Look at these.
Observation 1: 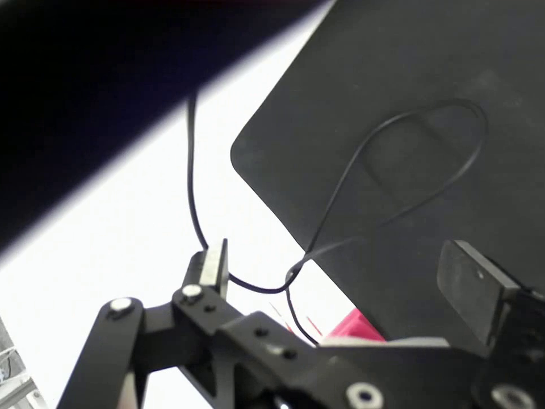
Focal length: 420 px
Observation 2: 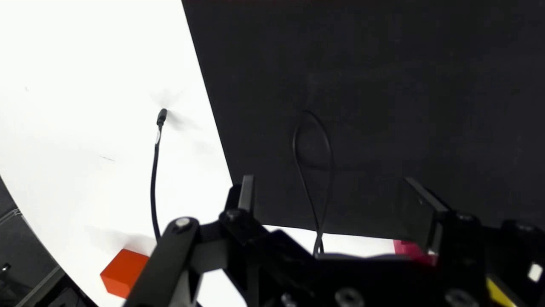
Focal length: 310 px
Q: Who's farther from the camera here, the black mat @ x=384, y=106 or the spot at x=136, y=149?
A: the spot at x=136, y=149
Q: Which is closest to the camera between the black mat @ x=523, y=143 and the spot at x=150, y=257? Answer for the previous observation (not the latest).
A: the black mat @ x=523, y=143
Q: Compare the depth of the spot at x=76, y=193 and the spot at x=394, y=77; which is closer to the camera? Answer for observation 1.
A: the spot at x=394, y=77
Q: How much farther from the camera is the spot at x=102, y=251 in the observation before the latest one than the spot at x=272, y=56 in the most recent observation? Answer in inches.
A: 10.6 in
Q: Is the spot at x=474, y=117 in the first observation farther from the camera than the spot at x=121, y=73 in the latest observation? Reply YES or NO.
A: NO
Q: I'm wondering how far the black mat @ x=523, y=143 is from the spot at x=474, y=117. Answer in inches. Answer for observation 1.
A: 1.2 in
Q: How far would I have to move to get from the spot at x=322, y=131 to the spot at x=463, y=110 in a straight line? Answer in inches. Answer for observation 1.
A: 3.6 in
